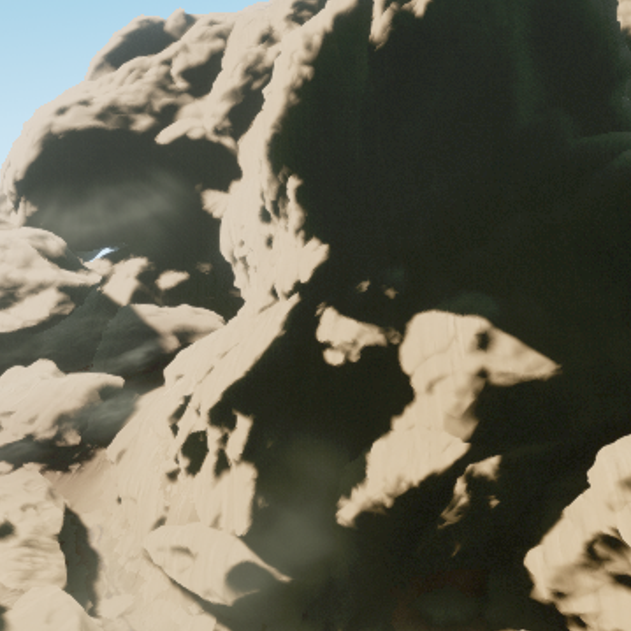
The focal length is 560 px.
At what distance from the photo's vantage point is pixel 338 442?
41.3 metres

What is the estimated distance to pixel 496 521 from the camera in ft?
117

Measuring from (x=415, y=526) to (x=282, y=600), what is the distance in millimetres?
11300

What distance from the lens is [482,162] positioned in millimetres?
44874

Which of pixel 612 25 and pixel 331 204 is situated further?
pixel 612 25

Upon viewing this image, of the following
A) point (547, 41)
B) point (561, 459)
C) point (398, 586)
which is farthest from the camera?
point (547, 41)

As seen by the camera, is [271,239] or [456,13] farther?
[271,239]

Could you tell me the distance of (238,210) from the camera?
66285mm

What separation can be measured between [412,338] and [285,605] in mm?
20742

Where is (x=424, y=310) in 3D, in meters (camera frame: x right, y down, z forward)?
(7.96, -0.55, 41.40)

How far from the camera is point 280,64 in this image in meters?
42.4

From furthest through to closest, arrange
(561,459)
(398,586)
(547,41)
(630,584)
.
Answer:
(547,41) → (398,586) → (561,459) → (630,584)

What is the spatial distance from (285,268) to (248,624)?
85.2 ft

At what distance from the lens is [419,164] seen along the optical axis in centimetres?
4374

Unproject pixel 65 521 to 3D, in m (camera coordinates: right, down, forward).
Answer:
(-23.84, 19.35, 55.12)

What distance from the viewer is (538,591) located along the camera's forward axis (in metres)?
33.5

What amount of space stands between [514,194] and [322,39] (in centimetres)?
1919

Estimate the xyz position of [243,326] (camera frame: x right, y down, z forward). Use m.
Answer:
(-6.13, 0.71, 47.80)

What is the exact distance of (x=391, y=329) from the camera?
40.7 meters

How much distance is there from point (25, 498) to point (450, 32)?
172 ft

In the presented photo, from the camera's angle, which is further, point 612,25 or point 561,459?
point 612,25

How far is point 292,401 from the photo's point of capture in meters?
41.5

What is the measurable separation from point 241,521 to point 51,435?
34.1 m
